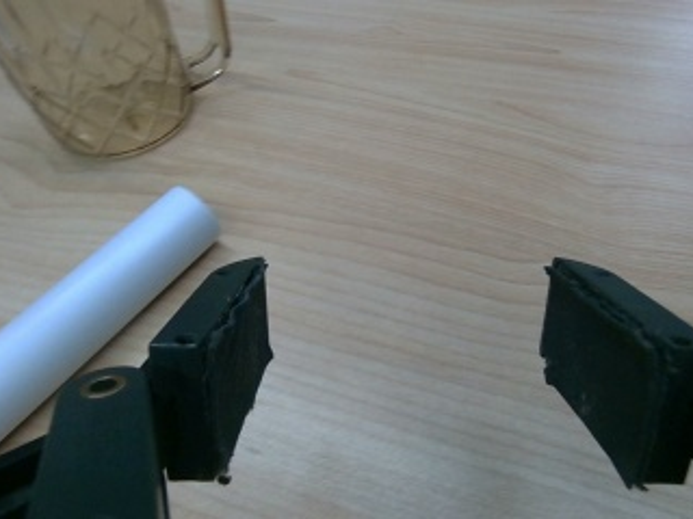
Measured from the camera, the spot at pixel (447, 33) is 277 millimeters away.
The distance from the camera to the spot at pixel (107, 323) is 160 millimeters.
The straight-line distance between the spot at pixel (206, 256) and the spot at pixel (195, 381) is 127 millimeters.
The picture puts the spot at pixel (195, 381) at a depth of 67 millimeters.
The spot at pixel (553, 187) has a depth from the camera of 195 millimeters.
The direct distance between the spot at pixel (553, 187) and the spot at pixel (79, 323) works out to 186 millimeters.
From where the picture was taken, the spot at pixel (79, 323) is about 156 millimeters away.
